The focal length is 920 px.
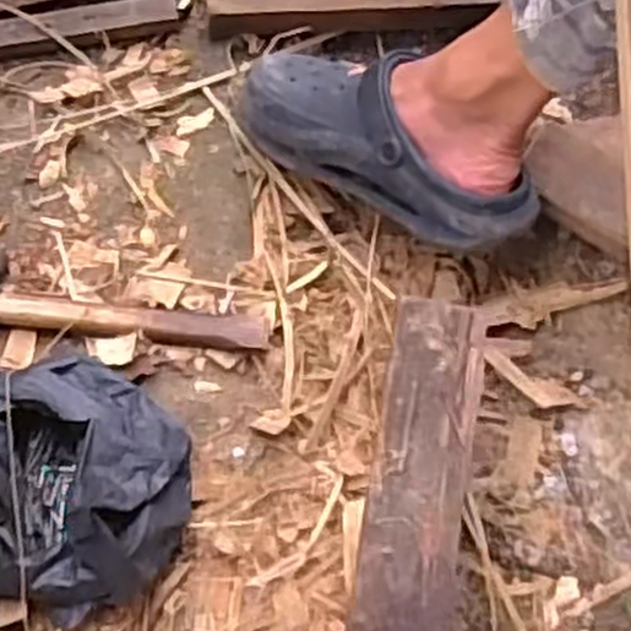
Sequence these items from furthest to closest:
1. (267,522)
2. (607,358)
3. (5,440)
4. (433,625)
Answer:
(607,358)
(267,522)
(5,440)
(433,625)

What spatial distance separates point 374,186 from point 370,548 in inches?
11.13

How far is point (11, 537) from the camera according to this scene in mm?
637

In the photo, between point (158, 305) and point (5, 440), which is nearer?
point (5, 440)

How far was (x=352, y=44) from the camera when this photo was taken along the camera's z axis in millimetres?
882

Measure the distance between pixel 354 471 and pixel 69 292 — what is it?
0.880 ft

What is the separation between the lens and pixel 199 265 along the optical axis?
2.499ft

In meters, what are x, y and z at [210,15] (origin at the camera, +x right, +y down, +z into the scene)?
(-0.097, -0.278, 0.816)

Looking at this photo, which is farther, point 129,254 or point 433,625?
point 129,254

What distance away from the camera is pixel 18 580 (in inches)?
25.42

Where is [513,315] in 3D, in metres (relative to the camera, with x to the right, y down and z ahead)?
(0.162, -0.003, 0.789)

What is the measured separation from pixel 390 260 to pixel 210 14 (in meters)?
0.278

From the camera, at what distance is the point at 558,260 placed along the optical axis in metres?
0.827

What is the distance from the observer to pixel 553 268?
82.5 cm

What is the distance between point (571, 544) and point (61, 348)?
1.381 feet

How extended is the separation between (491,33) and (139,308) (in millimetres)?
340

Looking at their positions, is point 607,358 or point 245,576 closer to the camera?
point 245,576

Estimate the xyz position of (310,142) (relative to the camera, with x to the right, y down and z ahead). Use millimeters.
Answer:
(-5, -144, 752)

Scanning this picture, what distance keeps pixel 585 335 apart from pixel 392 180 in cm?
22.3

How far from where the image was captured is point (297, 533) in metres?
0.727

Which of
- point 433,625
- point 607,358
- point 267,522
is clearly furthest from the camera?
point 607,358

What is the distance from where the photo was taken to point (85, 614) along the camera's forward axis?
645 millimetres

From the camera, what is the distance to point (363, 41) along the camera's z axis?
2.891 feet
